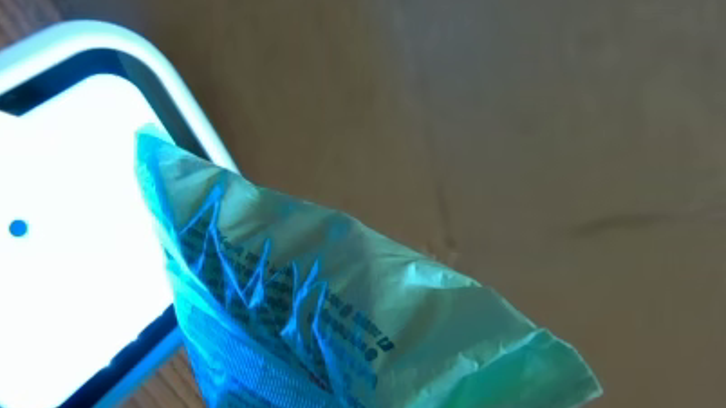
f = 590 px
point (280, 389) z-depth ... 106 millimetres.
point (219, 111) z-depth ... 248 millimetres.
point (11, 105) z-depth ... 140 millimetres.
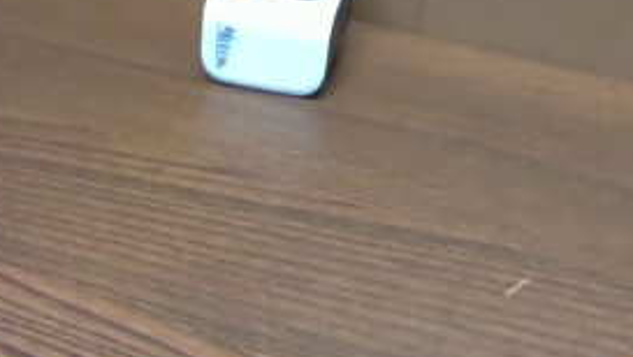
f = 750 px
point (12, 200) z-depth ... 406 millimetres.
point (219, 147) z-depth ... 461 millimetres.
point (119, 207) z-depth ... 407 millimetres.
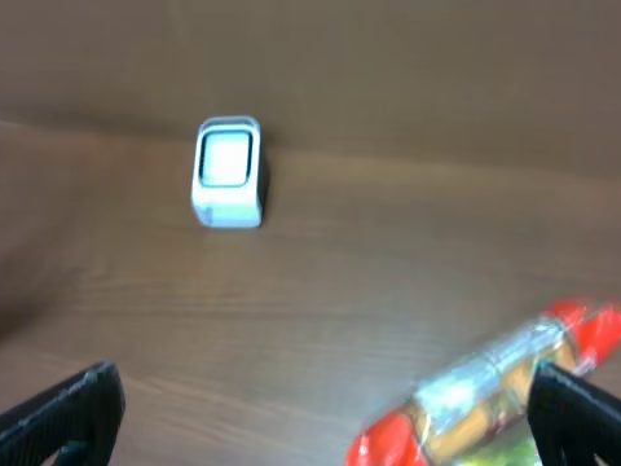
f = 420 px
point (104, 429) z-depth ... 89 millimetres.
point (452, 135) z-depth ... 566 millimetres.
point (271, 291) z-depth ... 538 millimetres.
